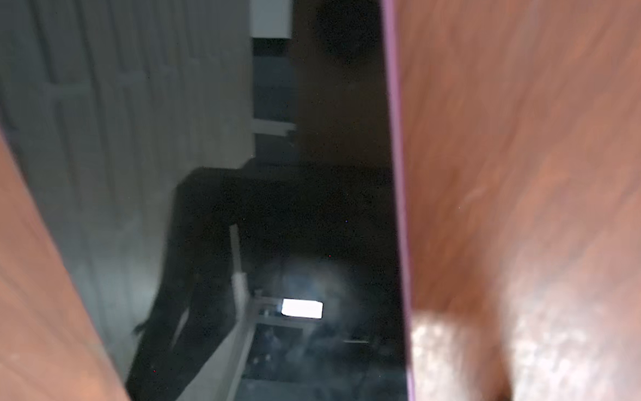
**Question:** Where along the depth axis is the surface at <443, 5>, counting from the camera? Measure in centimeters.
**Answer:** 6.3 centimeters

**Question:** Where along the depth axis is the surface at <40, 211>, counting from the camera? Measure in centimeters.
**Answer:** 8.8 centimeters

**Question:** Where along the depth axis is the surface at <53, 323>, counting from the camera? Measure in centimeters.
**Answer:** 10.1 centimeters

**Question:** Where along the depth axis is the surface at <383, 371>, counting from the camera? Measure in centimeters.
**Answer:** 9.3 centimeters

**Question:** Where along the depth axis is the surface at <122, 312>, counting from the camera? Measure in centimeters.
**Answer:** 9.6 centimeters

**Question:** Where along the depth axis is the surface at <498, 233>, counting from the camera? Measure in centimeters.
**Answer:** 7.9 centimeters

